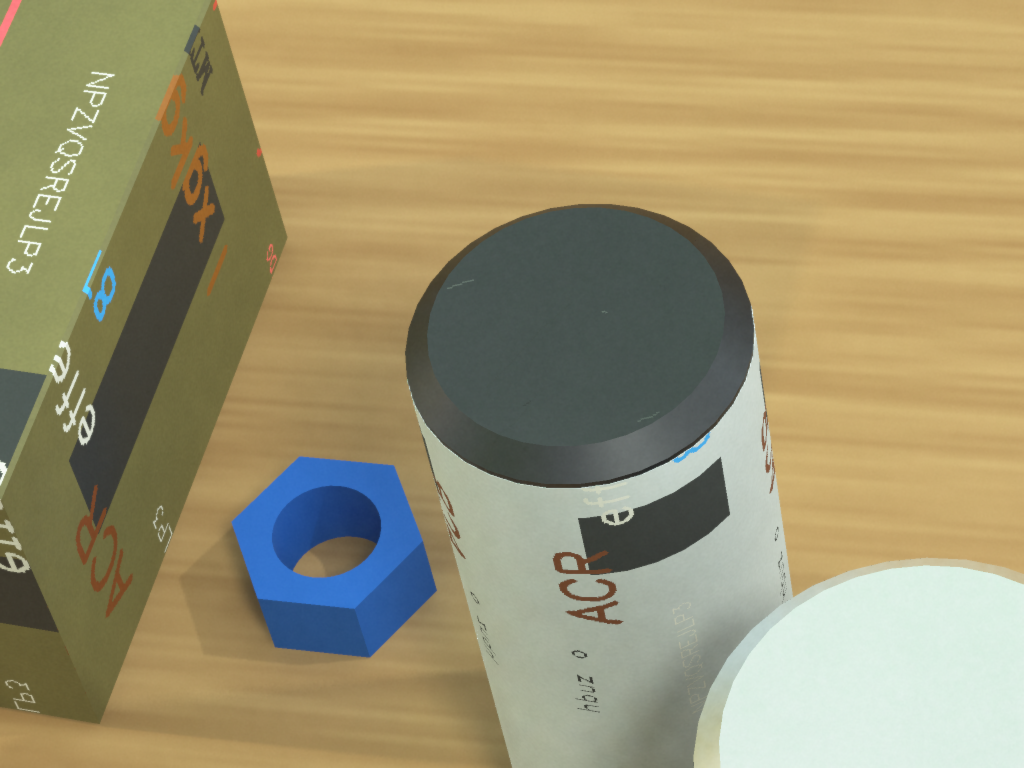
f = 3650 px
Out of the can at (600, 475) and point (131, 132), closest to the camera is the can at (600, 475).
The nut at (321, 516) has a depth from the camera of six hundred eighty-nine millimetres.
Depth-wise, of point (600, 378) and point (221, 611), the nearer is point (600, 378).
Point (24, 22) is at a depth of six hundred eighty-three millimetres.
